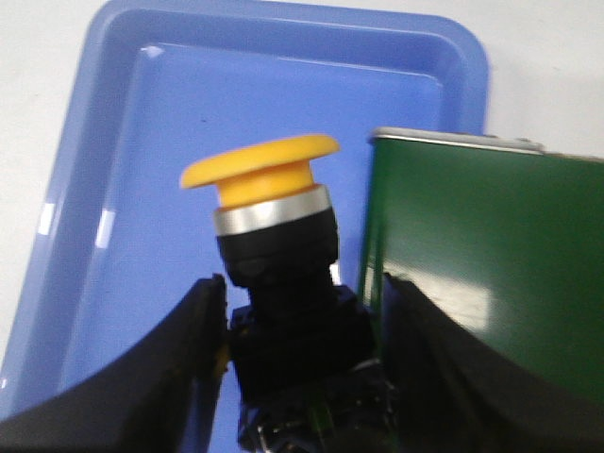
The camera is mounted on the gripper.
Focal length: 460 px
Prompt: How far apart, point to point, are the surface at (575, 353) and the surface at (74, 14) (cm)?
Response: roughly 40.2 cm

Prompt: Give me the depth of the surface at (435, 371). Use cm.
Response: Somewhere near 8.4 cm.

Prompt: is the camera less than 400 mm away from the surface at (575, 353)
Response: Yes

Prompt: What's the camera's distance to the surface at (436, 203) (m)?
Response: I'd say 0.224 m.

